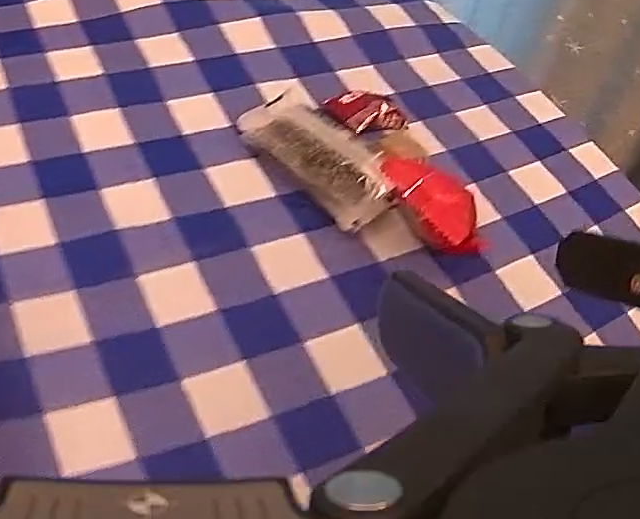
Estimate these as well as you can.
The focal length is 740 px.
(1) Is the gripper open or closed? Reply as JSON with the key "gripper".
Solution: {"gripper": "open"}
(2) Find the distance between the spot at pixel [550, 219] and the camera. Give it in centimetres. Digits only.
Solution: 40.7
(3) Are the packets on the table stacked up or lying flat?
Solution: They are lying on the tablecloth, grouped close together.
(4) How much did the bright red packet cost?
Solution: I can't tell its price from the photo.
